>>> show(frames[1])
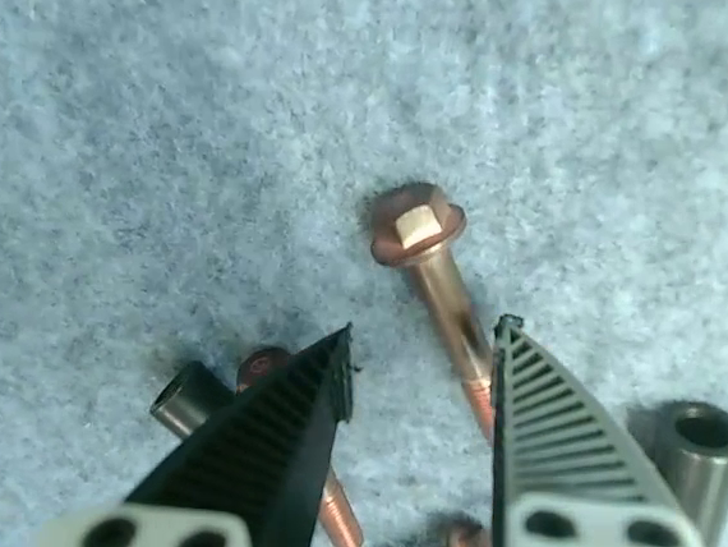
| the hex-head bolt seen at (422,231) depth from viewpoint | 111 mm |
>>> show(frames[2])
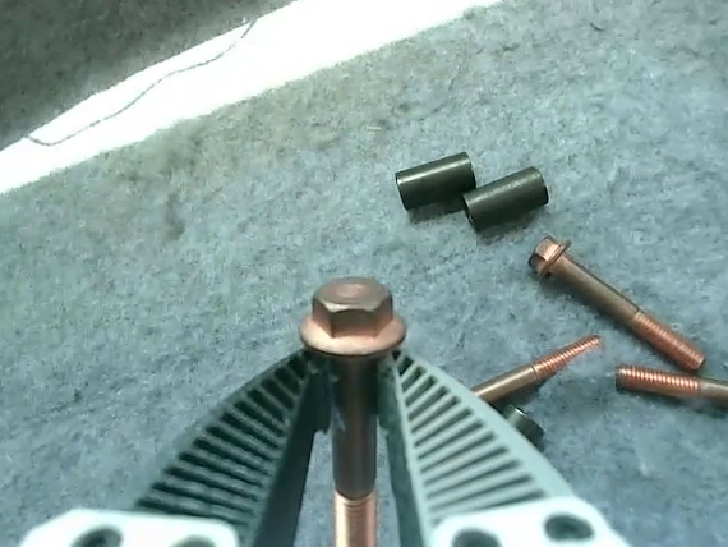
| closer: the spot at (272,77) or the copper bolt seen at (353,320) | The copper bolt seen at (353,320) |
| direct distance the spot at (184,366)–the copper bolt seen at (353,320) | 193 mm |
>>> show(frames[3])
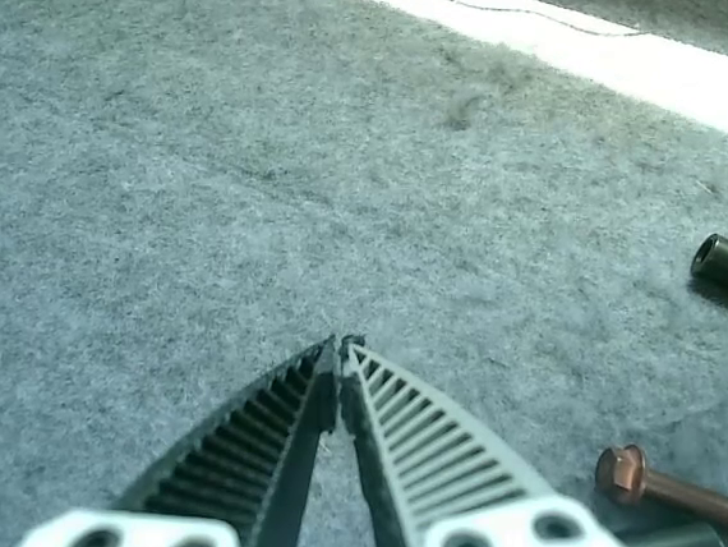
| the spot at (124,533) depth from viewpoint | 73 mm |
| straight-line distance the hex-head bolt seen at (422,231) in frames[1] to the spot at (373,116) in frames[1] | 26 mm |
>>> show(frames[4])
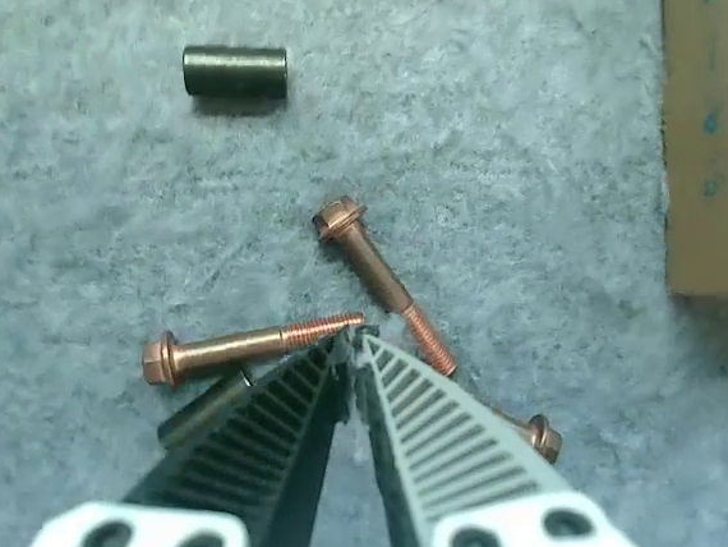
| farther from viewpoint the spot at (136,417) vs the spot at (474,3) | The spot at (474,3) |
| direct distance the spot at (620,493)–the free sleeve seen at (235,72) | 211 mm |
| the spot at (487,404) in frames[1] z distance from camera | 136 mm |
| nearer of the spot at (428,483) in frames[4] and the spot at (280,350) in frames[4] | The spot at (428,483) in frames[4] |
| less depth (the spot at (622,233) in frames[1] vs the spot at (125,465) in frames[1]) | The spot at (622,233) in frames[1] |
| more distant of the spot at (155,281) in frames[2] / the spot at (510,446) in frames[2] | The spot at (155,281) in frames[2] |
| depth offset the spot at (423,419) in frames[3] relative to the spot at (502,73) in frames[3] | -191 mm |
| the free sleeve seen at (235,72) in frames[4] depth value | 201 mm |
